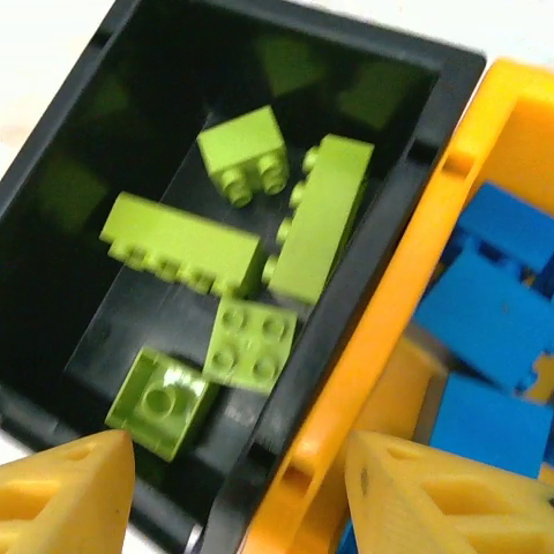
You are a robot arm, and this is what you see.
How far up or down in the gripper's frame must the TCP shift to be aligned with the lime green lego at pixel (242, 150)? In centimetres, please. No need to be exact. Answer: Go 4 cm up.
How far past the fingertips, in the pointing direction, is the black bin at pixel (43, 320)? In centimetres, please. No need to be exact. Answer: About 9 cm, forward only.
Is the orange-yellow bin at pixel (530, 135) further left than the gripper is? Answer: Nope.
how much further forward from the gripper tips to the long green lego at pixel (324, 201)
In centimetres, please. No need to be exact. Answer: Looks like 10 cm.
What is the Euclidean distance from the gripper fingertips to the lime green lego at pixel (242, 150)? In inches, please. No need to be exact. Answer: About 5 in straight-line.
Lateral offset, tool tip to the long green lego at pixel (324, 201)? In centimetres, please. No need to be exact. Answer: Probably 3 cm to the right.
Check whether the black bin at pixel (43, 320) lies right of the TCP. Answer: Nope.
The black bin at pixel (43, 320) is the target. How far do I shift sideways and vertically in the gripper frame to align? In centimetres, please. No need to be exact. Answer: It's 8 cm to the left and 2 cm down.
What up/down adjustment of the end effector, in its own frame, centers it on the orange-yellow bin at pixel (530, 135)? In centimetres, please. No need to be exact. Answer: You'd move 5 cm up.
